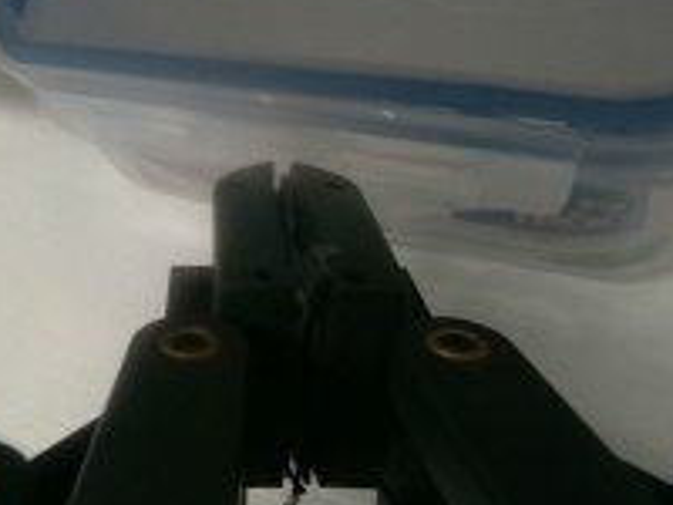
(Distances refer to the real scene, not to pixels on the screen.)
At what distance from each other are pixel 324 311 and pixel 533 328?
6.4 centimetres

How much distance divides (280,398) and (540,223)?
0.06 metres

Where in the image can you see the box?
(435,8)

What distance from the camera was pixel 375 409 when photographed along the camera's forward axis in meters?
0.08

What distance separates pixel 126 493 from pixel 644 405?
9.1cm

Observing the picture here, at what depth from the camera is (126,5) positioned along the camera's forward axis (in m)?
0.11

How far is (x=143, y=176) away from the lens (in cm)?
15.7

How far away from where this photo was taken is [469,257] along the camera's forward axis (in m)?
0.12

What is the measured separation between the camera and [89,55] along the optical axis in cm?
10.6

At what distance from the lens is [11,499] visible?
5.3 cm

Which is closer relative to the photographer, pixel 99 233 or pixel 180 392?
pixel 180 392

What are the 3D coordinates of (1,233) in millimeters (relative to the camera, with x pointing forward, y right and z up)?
(167, -81, 4)

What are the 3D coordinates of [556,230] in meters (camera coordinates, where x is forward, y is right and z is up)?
(0.126, 0.035, 0.004)

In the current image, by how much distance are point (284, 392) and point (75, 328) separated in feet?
0.28

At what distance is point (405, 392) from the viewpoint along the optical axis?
7.1 centimetres

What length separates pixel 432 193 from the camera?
0.343 ft

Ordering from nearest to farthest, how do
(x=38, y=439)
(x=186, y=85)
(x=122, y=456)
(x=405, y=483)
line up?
(x=122, y=456) → (x=405, y=483) → (x=186, y=85) → (x=38, y=439)

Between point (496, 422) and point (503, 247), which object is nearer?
point (496, 422)
